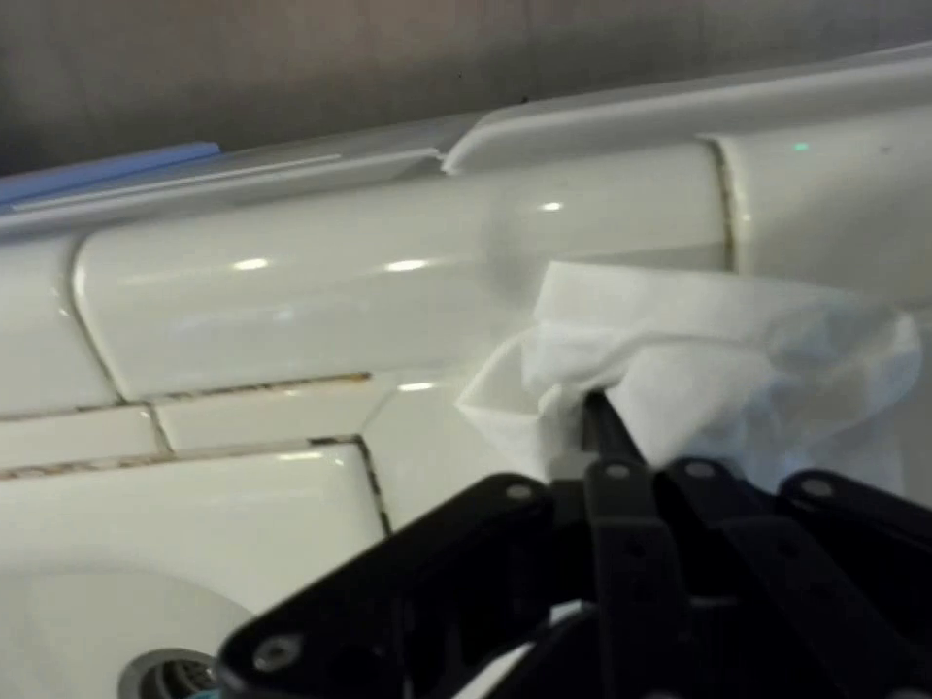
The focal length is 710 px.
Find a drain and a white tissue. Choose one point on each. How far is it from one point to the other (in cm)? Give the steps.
Drain: pixel (168, 673), depth ≈ 53.5 cm
White tissue: pixel (750, 370), depth ≈ 14.8 cm
Gap across the image ≈ 38.0 cm
Depth gap = 53.5 − 14.8 = 38.7 cm
Distance = √(gap across the image² + depth gap²) = √(38.0² + 38.7²) = 54.2 cm
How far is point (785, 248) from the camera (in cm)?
15.4
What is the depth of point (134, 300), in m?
0.18
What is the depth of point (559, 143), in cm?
20.3
